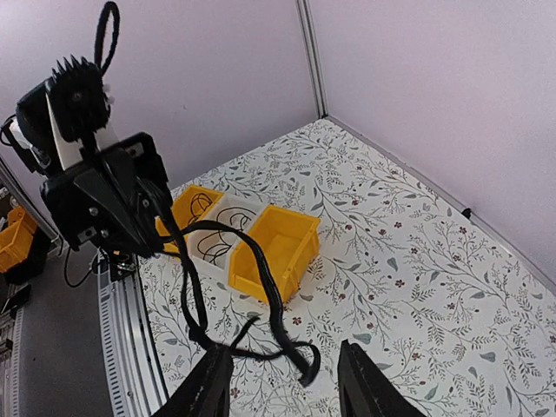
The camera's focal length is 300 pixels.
<question>The surface at [208, 89] to the surface at [178, 393], how far?</question>
<answer>86.6 centimetres</answer>
<question>Find the depth of the surface at [270, 186].</question>
<answer>77.8 centimetres</answer>
<question>Could you estimate how far the surface at [178, 393] is from the camera?</question>
<answer>6.3 centimetres</answer>
<question>Say the depth of the surface at [70, 330].</question>
<answer>56.6 centimetres</answer>
<question>I want to know how far the surface at [208, 89] is from the camera.</question>
<answer>81.2 centimetres</answer>
<question>Tell me the distance from the camera to the surface at [121, 29].</question>
<answer>60.0 centimetres</answer>
<question>I want to know how far the surface at [453, 54] is from the camera.</question>
<answer>44.1 centimetres</answer>
